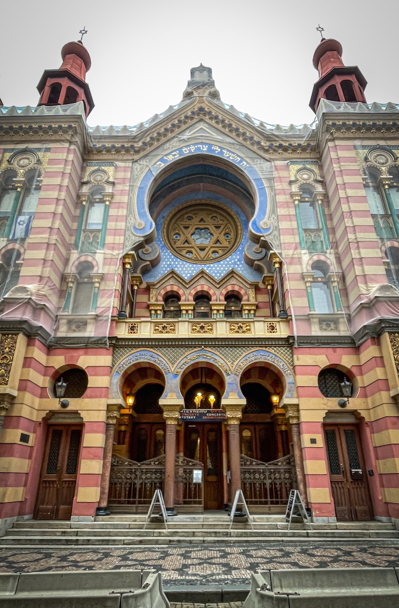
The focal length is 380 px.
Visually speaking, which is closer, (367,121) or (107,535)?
(107,535)

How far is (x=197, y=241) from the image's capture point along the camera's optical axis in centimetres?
2106

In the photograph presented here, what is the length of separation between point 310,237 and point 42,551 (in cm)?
1539

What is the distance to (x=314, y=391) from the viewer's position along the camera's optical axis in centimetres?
1448

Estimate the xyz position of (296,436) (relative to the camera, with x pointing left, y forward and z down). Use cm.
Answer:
(-364, 1414, 496)

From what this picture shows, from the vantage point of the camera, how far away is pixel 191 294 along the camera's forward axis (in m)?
19.0

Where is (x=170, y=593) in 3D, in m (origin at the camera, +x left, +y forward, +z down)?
(0.49, 6.32, 4.86)

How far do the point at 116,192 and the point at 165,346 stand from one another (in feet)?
27.5

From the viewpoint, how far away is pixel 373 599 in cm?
404

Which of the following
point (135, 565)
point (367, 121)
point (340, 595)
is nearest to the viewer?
point (340, 595)

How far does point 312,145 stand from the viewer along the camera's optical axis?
766 inches

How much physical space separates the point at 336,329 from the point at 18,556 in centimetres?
1300

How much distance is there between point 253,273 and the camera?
769 inches

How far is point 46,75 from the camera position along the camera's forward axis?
2245 cm

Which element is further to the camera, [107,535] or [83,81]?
[83,81]

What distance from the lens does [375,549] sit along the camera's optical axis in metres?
9.75

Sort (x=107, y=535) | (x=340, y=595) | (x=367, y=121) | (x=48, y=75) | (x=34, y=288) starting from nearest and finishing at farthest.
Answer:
(x=340, y=595) → (x=107, y=535) → (x=34, y=288) → (x=367, y=121) → (x=48, y=75)

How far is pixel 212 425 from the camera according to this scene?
17.6 m

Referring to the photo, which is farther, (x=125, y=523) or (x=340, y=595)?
(x=125, y=523)

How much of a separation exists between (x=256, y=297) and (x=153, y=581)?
1546cm

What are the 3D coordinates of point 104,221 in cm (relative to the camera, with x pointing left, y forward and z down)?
(452, 1789, -390)

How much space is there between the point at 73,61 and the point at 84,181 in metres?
10.1

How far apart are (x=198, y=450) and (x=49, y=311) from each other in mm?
8977
